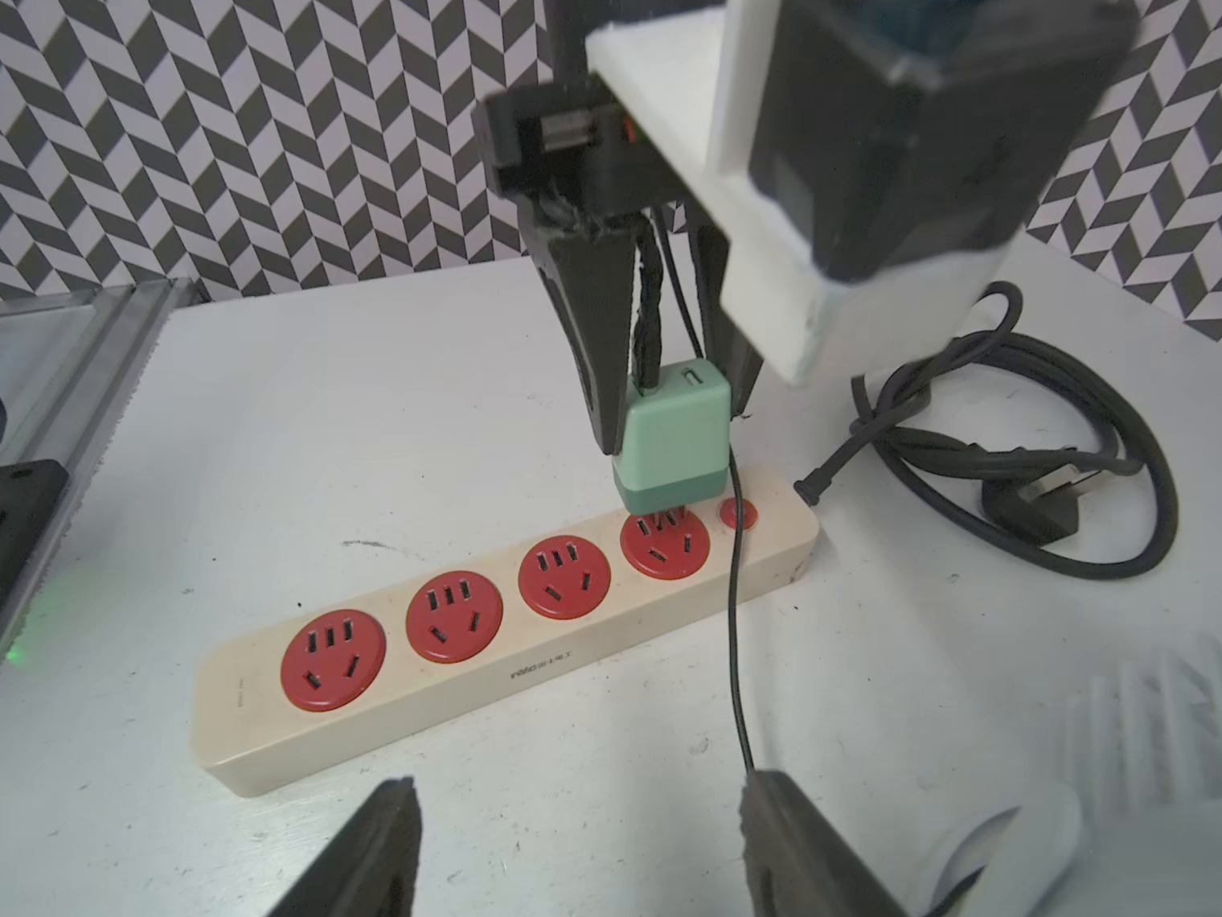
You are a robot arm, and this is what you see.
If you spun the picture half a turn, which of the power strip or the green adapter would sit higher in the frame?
the power strip
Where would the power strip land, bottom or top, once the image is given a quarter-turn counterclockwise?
bottom
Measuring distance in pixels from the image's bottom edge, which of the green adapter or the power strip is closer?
the power strip
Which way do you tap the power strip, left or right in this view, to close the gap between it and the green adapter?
right
